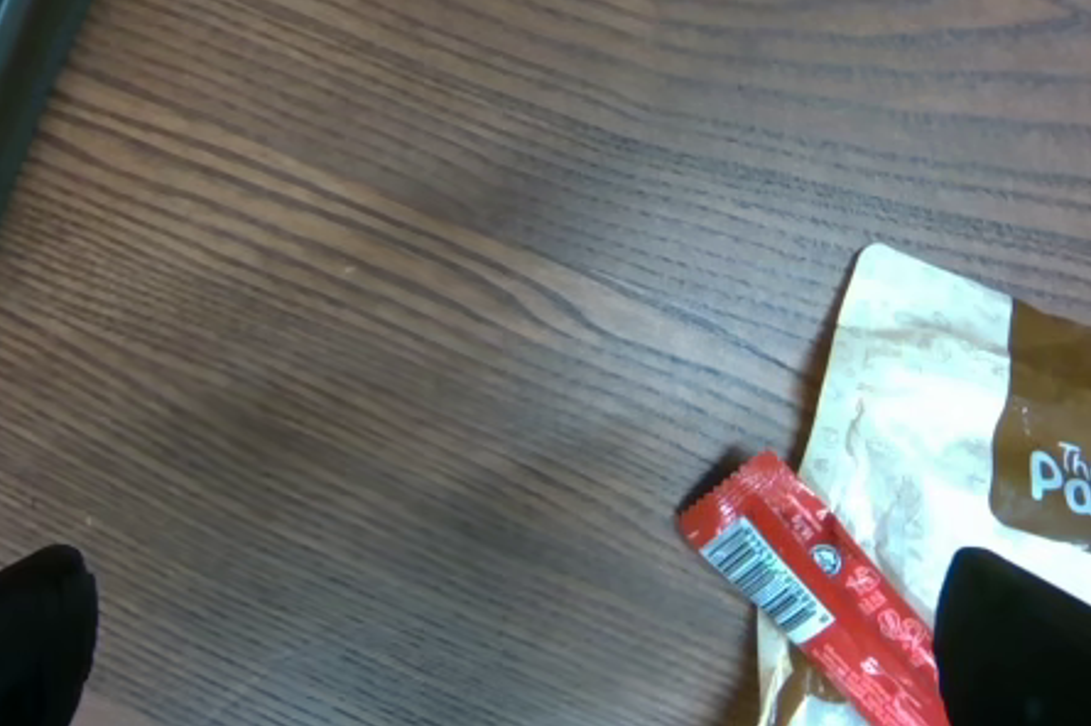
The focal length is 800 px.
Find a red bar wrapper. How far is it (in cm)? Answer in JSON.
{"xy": [761, 528], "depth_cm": 20.6}
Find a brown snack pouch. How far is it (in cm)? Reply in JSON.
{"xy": [1028, 435], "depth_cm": 20.5}
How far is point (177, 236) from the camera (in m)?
0.229
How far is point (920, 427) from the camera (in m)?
0.209
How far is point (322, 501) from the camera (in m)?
0.224
